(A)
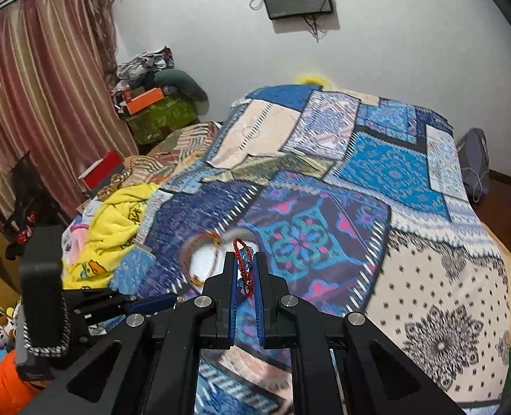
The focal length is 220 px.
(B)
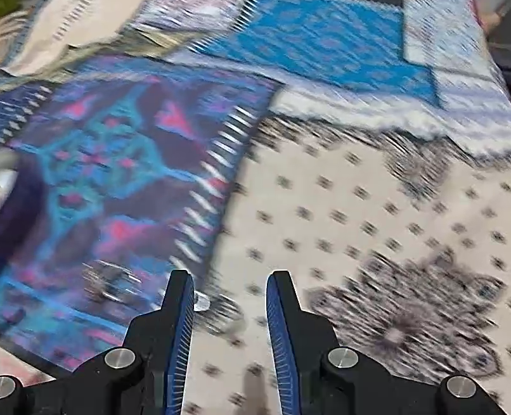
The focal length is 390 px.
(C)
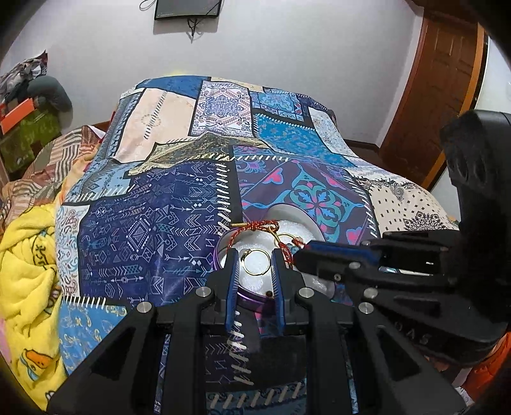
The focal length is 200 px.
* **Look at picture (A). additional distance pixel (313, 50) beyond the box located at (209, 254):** 77.7 centimeters
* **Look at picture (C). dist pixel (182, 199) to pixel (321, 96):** 161.1 centimeters
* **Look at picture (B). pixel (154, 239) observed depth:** 22.7 centimeters
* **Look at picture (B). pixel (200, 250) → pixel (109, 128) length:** 11.8 centimeters
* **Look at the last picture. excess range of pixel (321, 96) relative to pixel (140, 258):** 123.5 centimeters
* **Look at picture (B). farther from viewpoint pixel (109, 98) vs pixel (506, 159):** Pixel (109, 98)
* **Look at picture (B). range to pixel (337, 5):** 50.2 centimeters
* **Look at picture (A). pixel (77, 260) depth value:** 43.0 centimeters
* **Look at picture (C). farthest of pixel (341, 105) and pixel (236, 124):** Pixel (341, 105)
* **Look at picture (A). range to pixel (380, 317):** 18.7 centimeters
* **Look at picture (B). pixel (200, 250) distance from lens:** 22.3 centimeters
